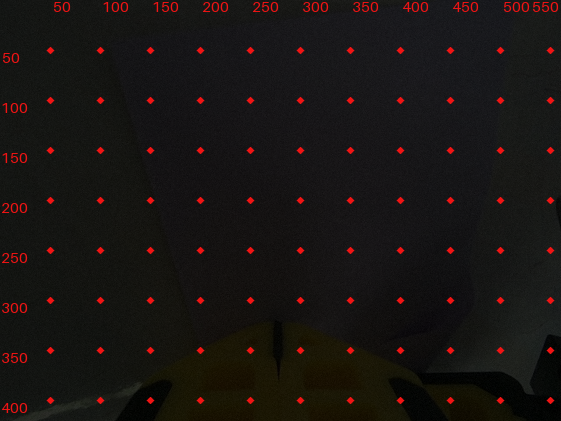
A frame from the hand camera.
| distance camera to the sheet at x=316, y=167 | 8 centimeters |
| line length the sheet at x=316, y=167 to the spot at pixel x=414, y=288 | 6 centimeters |
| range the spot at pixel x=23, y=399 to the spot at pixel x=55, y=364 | 1 centimeter |
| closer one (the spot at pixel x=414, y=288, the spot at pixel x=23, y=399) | the spot at pixel x=23, y=399 |
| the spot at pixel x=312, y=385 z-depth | 7 centimeters |
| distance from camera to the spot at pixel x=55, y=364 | 7 centimeters |
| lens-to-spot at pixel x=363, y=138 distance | 8 centimeters |
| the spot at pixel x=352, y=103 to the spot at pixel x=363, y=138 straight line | 1 centimeter |
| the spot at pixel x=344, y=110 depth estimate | 8 centimeters |
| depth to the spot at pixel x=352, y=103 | 8 centimeters |
